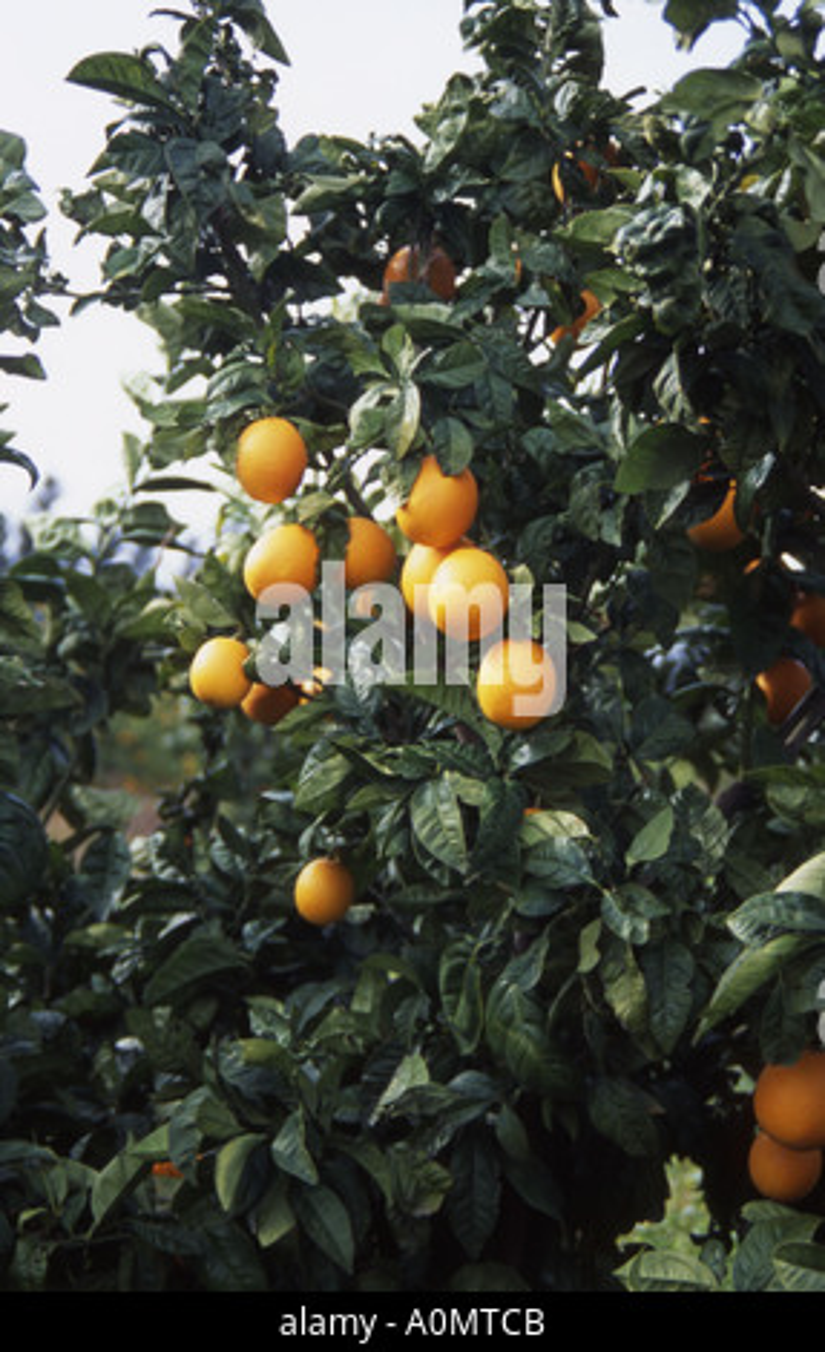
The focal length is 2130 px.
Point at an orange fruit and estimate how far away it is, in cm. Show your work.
Pixel: (469, 594)
Edge pixels: (461, 637), (475, 547)
Span in pixels = √((475 − 461)² + (637 − 547)²) = 91 px
Actual span ≈ 7.3 cm
Depth = focal length × actual span ÷ span in pixels = 2130 × 7.3 ÷ 91 = 170.9 cm
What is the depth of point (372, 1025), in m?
1.971
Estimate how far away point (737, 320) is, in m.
1.600
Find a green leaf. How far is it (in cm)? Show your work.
Pixel: (472, 1192)
Edge pixels: (472, 1258), (475, 1131)
Span in pixels = √((475 − 472)² + (1258 − 1131)²) = 127 px
Actual span ≈ 11.2 cm
Depth = focal length × actual span ÷ span in pixels = 2130 × 11.2 ÷ 127 = 187.8 cm
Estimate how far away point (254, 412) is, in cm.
185.8
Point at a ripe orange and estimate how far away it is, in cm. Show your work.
Pixel: (438, 504)
Edge pixels: (418, 542), (464, 470)
Span in pixels = √((464 − 418)² + (542 − 470)²) = 85 px
Actual span ≈ 7.0 cm
Depth = focal length × actual span ÷ span in pixels = 2130 × 7.0 ÷ 85 = 175.4 cm
